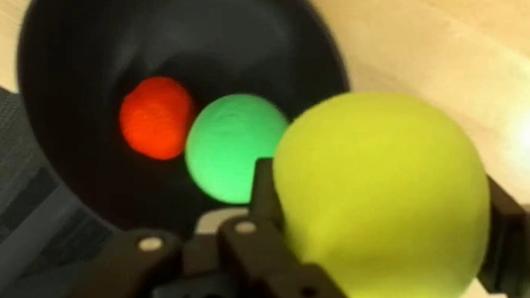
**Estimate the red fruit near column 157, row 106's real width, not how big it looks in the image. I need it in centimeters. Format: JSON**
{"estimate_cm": 3.9}

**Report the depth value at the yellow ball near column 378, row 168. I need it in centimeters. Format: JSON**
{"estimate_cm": 14.0}

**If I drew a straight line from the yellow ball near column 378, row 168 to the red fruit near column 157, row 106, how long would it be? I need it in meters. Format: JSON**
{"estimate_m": 0.188}

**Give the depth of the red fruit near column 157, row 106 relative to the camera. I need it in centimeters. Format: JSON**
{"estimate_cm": 30.0}

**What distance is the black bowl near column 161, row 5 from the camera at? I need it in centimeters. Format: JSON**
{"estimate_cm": 31.7}

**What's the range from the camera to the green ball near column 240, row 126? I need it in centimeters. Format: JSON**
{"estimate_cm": 28.6}

